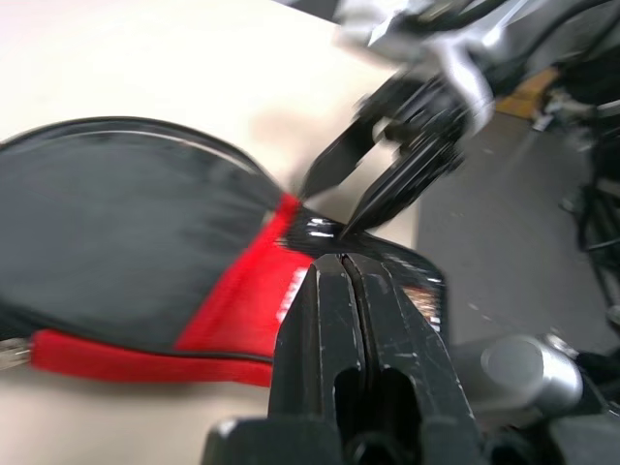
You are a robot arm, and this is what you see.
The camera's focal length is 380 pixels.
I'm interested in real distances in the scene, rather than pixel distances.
**How far is pixel 458,66 away from pixel 243,415?**
20.5 centimetres

**Under 33 centimetres from the camera, pixel 237,343? True or false?**
true

**Compute the depth of pixel 243,415 in camera coordinates.**
16.8 centimetres

**How far does the camera sit from pixel 10,306?**
16.0 centimetres

**Does pixel 181,385 sit beyond the 40 centimetres mark from the camera? True or false?**
false

**Where along the depth axis is pixel 234,427, counting from the camera?**
4.9 centimetres

